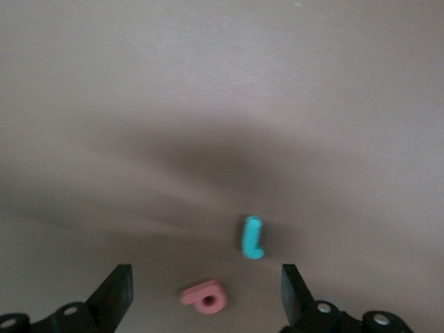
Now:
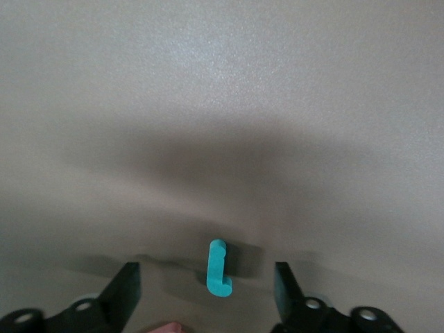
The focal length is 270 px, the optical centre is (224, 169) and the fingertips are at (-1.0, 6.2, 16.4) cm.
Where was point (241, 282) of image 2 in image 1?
[270, 248]
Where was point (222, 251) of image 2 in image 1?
[256, 224]
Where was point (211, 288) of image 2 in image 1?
[245, 252]
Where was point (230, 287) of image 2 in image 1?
[262, 251]
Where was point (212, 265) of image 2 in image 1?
[248, 233]
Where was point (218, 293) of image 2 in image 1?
[251, 256]
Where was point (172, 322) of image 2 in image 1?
[212, 279]
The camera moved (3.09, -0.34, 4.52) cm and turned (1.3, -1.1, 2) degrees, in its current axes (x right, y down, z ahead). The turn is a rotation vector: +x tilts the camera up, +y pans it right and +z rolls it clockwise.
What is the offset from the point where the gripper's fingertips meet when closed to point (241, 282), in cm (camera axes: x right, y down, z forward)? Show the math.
Same point in image 1: (270, 248)
Lens distortion: small
With the camera's turn undone = (270, 248) rotated by (-1.3, 1.1, -2) degrees = (279, 253)
Parallax in x = 279 - 241 = 38 px
Pixels from centre = 279 - 224 = 55 px
Depth = (focal length * move right - pixels from centre * move ahead) / parallax = (270 * 3.09 - 55 * 4.52) / 38 = (834.3 - 248.6) / 38 = 585.7 / 38 = 15.4 cm
Right of the camera = (x - centre x) * depth / focal length = (241 - 224) * 15.4 / 270 = 1.0 cm
Down from the camera = (y - centre y) * depth / focal length = (282 - 169) * 15.4 / 270 = 6.4 cm
From the fingertips = (right, down, depth) - fingertips = (1.0, 6.4, 15.4) - (-1.0, 6.2, 16.4) = (2.0, 0.2, -1.0) cm
Would the fingertips close on that exact spot? maybe
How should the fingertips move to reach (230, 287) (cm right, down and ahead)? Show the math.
Same point in image 1: (262, 251)
Lens distortion: small
With the camera's turn undone = (262, 251) rotated by (-1.3, 1.1, -2) degrees = (271, 257)
Parallax in x = 271 - 230 = 41 px
Pixels from centre = 271 - 224 = 47 px
Depth = (focal length * move right - pixels from centre * move ahead) / parallax = (270 * 3.09 - 47 * 4.52) / 41 = (834.3 - 212.44) / 41 = 621.86 / 41 = 15.2 cm
Right of the camera = (x - centre x) * depth / focal length = (230 - 224) * 15.2 / 270 = 0.3 cm
Down from the camera = (y - centre y) * depth / focal length = (287 - 169) * 15.2 / 270 = 6.6 cm
From the fingertips = (right, down, depth) - fingertips = (0.3, 6.6, 15.2) - (-1.0, 6.2, 16.4) = (1.3, 0.4, -1.2) cm
Would the fingertips close on that exact spot? yes
